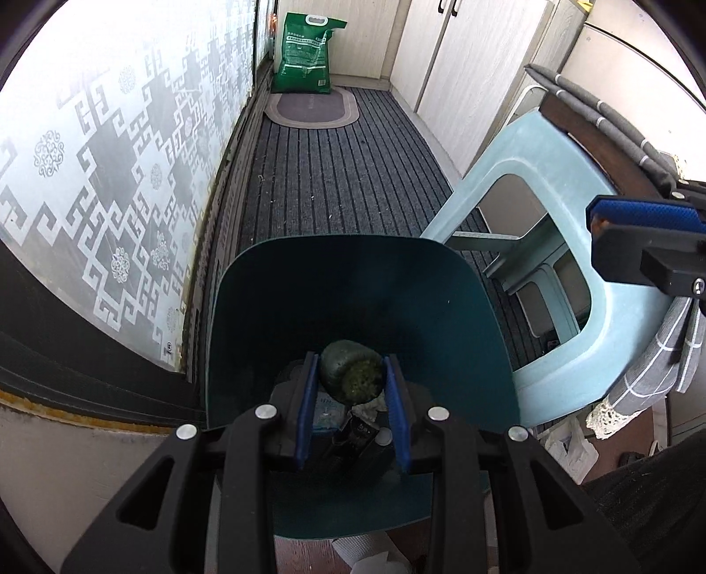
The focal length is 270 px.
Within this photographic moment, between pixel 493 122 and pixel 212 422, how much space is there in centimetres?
75.2

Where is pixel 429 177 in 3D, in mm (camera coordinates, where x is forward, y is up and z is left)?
(763, 355, -246)

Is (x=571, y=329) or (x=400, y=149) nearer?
(x=571, y=329)

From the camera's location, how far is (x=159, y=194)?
0.740 feet

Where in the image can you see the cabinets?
(463, 58)

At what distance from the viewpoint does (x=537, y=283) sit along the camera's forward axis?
0.504m

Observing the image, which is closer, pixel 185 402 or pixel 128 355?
pixel 128 355

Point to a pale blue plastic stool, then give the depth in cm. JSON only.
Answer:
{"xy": [552, 212], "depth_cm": 16.9}

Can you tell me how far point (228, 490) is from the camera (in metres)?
0.046

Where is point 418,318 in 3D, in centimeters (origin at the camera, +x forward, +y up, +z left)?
(32.0, -3.1, -8.3)

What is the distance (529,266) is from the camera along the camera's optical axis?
50.6 centimetres

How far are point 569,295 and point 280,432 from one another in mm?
609

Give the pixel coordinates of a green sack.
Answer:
(307, 55)

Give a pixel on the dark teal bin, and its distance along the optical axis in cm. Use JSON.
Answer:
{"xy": [362, 283], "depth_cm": 28.1}

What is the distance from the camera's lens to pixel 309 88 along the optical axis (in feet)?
3.124

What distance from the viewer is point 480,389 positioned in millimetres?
218

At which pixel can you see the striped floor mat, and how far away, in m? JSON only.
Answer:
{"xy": [344, 168], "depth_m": 0.715}

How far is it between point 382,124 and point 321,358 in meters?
1.043

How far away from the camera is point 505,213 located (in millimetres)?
607

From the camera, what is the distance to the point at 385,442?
386 mm

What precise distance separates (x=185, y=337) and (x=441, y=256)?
317 mm
